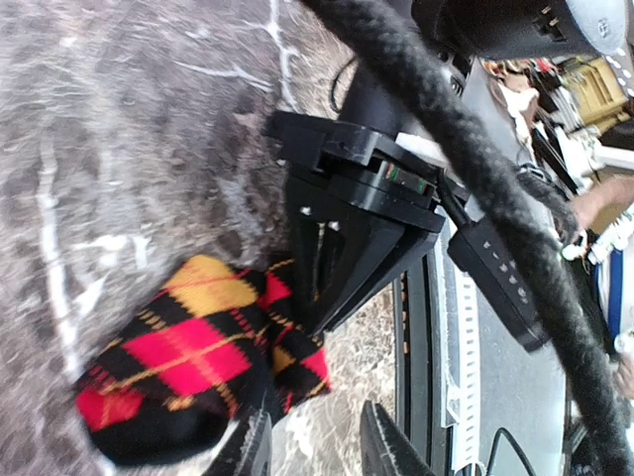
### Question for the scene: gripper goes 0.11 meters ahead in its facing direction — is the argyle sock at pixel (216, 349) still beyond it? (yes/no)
no

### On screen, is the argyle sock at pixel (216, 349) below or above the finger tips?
above

